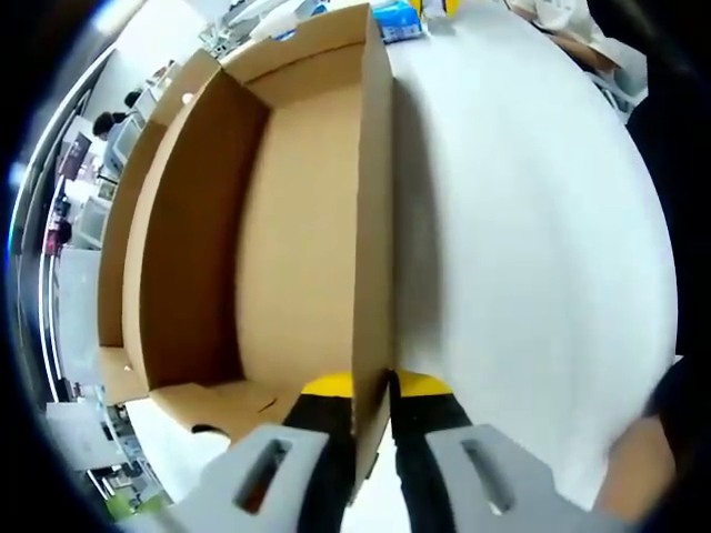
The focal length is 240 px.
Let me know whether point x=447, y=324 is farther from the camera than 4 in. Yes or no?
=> Yes.
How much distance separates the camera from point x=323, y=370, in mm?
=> Point x=323, y=370 sits about 158 mm away.
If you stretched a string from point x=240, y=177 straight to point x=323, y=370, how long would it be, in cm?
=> roughly 19.7 cm
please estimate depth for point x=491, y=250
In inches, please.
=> The camera is 5.5 in from point x=491, y=250.
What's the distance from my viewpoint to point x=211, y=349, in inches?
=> That's 6.6 in.
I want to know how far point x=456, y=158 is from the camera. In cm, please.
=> 15.4 cm, roughly.
